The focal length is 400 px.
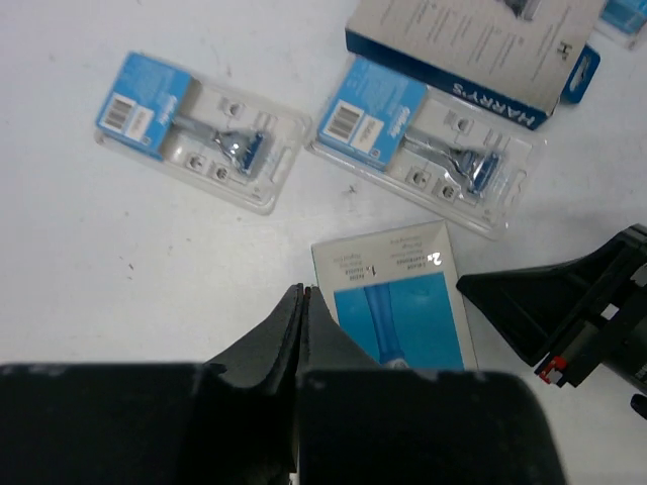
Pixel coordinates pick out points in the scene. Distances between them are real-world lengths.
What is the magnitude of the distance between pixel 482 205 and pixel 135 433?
0.355 m

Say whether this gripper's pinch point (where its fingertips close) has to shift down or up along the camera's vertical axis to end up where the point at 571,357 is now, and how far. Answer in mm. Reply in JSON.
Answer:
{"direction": "down", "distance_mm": 47}

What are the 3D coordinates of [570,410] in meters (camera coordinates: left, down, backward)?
(-0.207, 0.136, -0.325)

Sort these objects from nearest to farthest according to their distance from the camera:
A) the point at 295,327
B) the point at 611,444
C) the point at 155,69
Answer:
the point at 295,327 → the point at 611,444 → the point at 155,69

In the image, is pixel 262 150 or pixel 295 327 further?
pixel 262 150

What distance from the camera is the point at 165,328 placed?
0.363 meters

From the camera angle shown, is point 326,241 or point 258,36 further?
point 258,36

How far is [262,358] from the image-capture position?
0.081 metres

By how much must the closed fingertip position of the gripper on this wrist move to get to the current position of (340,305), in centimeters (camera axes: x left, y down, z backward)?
(-2.0, 3.0, -17.3)

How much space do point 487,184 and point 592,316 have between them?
6.03 inches

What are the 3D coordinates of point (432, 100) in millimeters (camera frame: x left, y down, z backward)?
(-101, -133, -358)

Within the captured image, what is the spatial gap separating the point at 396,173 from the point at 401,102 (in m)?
0.060

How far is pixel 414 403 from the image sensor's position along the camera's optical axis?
3.1 cm

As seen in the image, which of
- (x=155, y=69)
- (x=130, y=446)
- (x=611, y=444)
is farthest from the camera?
(x=155, y=69)

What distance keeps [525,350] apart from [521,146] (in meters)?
0.185

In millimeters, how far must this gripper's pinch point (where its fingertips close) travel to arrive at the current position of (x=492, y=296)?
181

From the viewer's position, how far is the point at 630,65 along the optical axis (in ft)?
1.143

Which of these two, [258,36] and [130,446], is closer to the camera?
[130,446]

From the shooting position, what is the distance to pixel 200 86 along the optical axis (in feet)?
1.246

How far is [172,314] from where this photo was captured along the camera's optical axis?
0.364 meters

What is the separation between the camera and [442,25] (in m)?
0.334

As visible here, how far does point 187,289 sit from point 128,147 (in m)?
0.152

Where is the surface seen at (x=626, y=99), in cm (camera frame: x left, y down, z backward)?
(-26.9, -13.0, -34.6)

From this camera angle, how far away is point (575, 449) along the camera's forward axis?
1.057 feet

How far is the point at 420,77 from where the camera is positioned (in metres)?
0.354

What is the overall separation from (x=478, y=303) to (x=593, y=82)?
0.235 metres

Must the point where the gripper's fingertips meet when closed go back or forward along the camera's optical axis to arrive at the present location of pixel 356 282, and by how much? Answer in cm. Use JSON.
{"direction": "forward", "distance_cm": 17.6}
